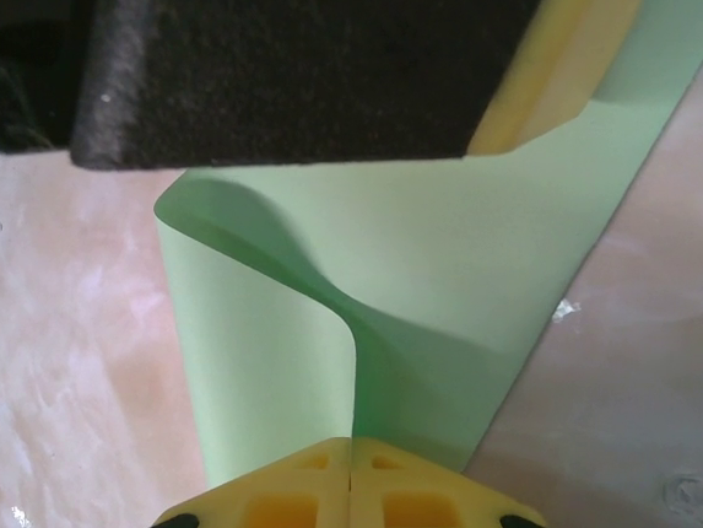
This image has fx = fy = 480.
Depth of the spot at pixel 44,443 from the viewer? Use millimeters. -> Depth: 159mm.
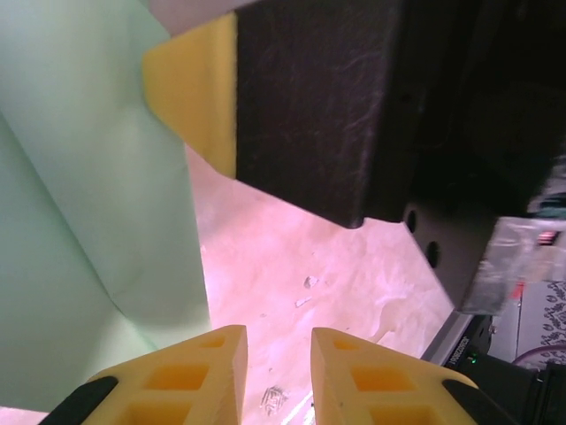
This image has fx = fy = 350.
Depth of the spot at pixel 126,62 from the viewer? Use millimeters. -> Depth: 96mm.
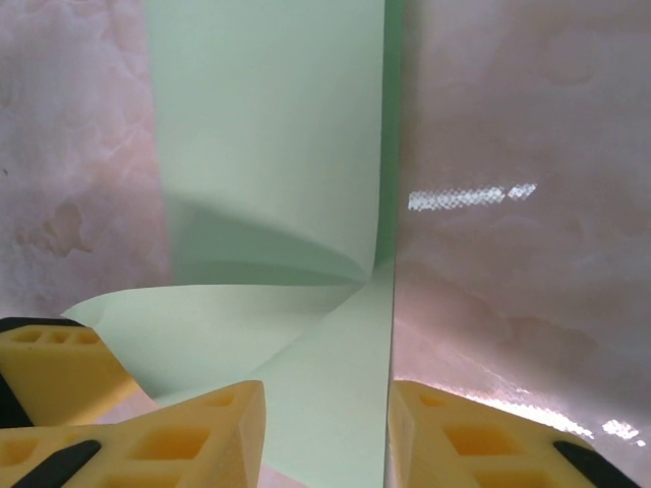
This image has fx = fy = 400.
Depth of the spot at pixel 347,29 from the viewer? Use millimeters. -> Depth: 109mm.
